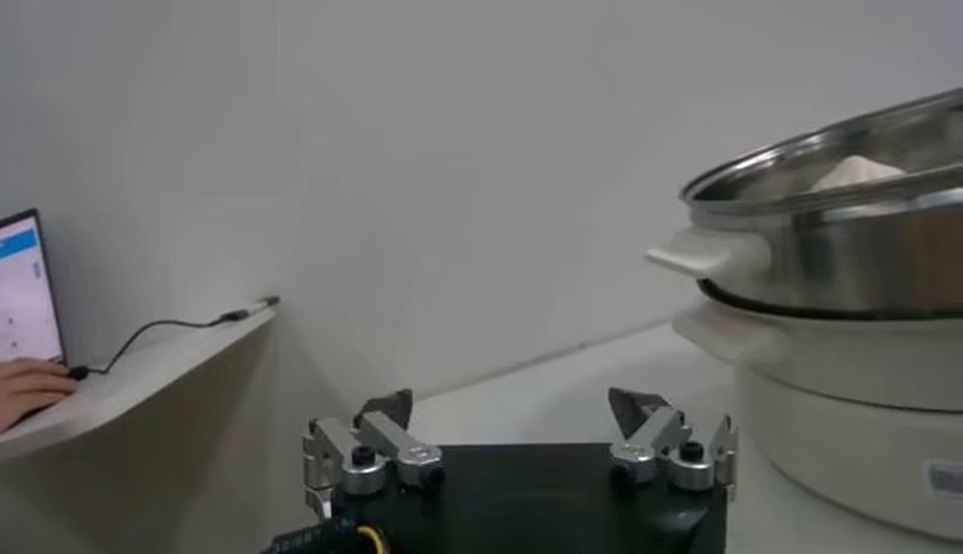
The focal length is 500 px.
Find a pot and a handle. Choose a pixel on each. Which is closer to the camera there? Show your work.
Pot: at (847, 250), depth ~ 24.5 cm
Handle: at (738, 339), depth ~ 30.7 cm
Comparison: 24.5 < 30.7
Closer: pot
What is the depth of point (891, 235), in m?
0.23
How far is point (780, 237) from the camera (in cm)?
26.9
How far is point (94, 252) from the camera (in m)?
0.72
